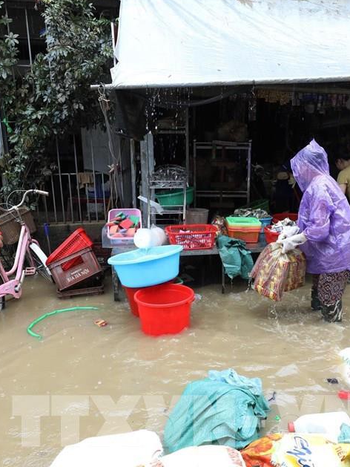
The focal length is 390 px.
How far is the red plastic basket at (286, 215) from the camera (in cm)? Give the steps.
Edge pixels: (272, 217), (297, 216)
Physical size: about 38.0 cm
Apparent size = sqrt((297 - 272)^2 + (217 - 216)^2) = 25 px
Distance = focal length * physical size / apparent size = 390 * 38.0 / 25 = 592.8 cm
